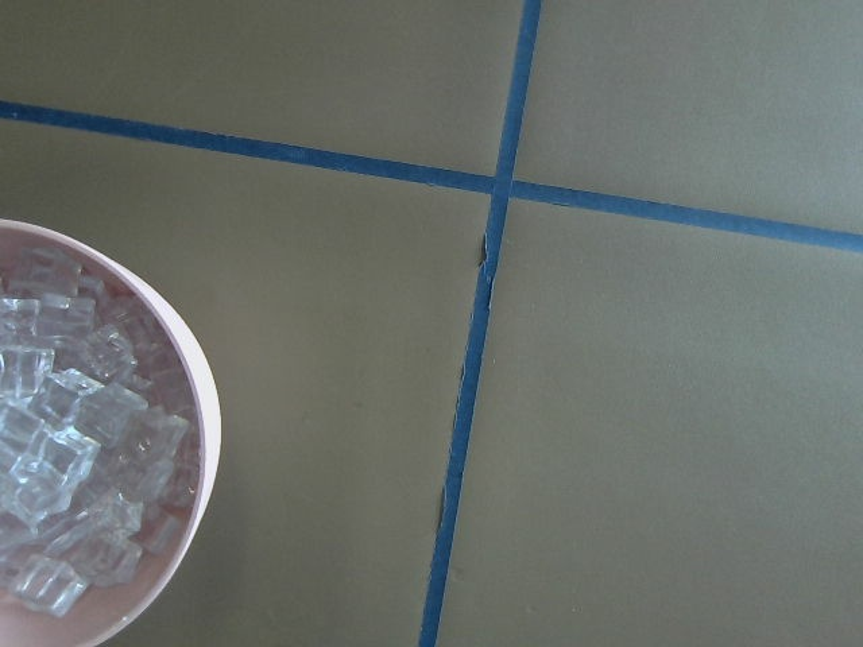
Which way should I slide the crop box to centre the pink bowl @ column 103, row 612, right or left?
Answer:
left
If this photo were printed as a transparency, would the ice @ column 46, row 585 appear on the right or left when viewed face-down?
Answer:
right
